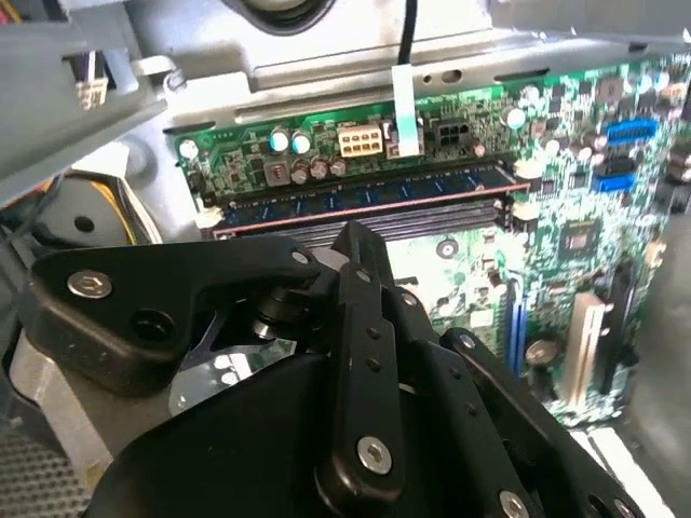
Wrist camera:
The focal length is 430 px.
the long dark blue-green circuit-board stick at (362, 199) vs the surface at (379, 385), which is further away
The long dark blue-green circuit-board stick at (362, 199)
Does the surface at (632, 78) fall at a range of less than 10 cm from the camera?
No
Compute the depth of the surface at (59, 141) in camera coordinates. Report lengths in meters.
Roughly 0.119 m
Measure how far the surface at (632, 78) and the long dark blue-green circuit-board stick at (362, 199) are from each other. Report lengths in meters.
Roughly 0.133 m
